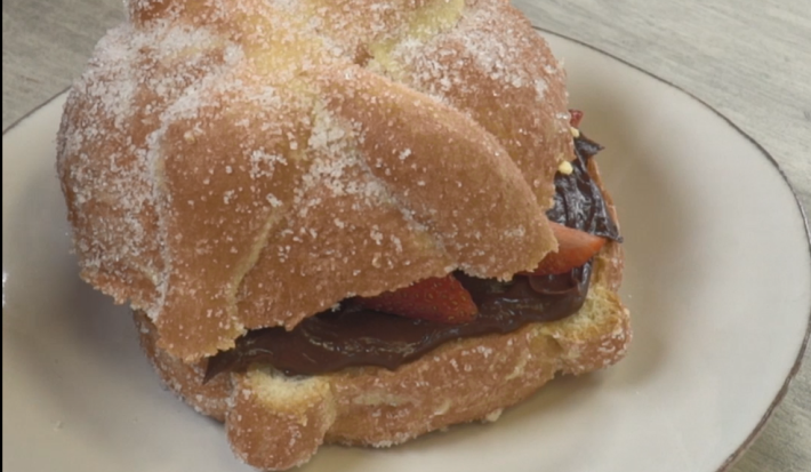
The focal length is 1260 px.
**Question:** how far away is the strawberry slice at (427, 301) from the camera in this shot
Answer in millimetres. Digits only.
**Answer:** 272

